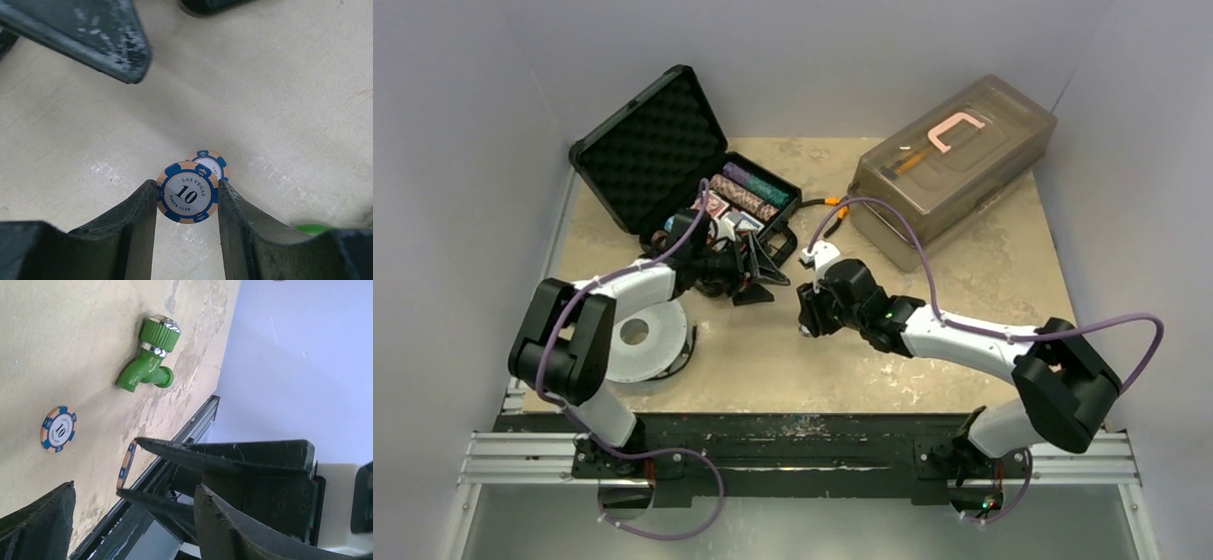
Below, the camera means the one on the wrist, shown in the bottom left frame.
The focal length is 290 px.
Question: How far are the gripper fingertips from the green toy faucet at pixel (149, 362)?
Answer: About 7.4 in

